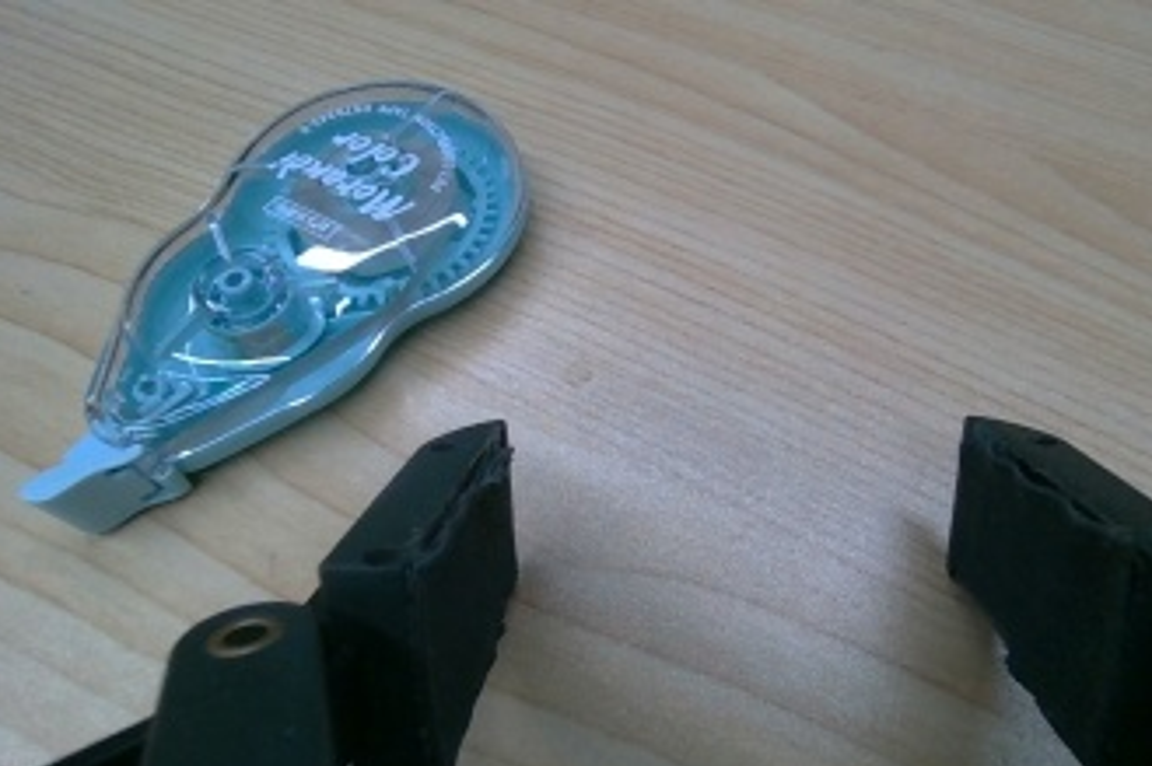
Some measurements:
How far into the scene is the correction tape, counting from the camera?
Looks like 4.9 inches.
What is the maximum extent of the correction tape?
Estimated 3.2 inches.
